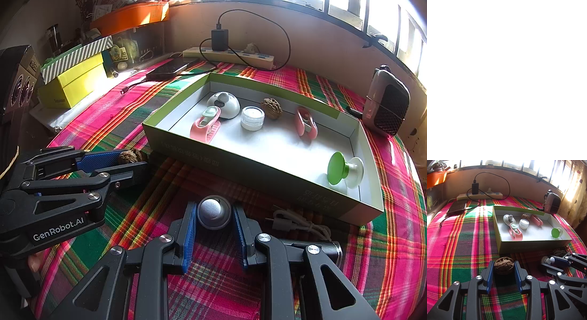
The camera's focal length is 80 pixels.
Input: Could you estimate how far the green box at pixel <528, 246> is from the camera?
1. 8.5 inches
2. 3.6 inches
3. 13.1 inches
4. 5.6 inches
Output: 4
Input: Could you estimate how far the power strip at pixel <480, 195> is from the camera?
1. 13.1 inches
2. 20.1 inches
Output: 1
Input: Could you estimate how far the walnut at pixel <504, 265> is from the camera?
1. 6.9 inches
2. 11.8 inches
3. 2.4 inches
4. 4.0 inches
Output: 4
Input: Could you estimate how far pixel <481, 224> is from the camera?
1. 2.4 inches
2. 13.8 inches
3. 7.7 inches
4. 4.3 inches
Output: 3
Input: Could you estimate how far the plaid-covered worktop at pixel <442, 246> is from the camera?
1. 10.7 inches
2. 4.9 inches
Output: 2
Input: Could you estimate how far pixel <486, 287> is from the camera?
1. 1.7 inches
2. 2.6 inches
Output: 2
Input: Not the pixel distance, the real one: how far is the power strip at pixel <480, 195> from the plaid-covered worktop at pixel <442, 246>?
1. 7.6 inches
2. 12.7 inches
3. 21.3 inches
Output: 2
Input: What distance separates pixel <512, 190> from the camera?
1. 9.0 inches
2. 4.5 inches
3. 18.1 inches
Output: 3
